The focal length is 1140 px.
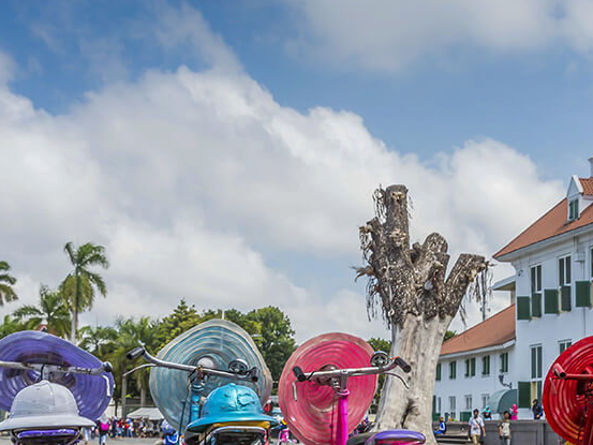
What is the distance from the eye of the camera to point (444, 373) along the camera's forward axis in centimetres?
6063

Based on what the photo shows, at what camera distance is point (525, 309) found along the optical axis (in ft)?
151

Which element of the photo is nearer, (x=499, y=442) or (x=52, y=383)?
(x=52, y=383)

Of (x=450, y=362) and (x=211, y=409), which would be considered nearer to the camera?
(x=211, y=409)

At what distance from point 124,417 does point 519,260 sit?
33218 millimetres

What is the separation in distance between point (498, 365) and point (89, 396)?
48.5m

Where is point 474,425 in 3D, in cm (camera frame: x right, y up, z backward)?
(568, -648, -3610)

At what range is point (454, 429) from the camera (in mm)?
37766

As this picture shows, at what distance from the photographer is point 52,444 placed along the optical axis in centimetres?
453

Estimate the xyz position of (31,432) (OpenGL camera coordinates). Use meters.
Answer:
(-1.01, -0.81, -4.48)

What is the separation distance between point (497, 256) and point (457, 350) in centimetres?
928

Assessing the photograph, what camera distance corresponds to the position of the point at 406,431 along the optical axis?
4.82 m

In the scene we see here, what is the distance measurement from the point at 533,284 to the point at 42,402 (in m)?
43.4

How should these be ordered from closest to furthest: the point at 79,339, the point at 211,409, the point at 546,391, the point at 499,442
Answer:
the point at 211,409
the point at 546,391
the point at 499,442
the point at 79,339

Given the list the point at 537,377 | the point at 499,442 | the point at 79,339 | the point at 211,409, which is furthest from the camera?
the point at 79,339

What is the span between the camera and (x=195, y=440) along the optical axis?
4940 millimetres

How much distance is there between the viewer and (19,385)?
5619mm

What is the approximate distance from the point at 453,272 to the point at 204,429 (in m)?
14.0

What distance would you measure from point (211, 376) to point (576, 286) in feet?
120

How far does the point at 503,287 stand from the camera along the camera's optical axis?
56.9 m

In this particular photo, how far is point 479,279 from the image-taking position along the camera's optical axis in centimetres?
1867

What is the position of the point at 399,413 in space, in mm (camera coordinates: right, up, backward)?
(1601, -2975, -17705)

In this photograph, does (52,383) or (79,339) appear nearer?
(52,383)
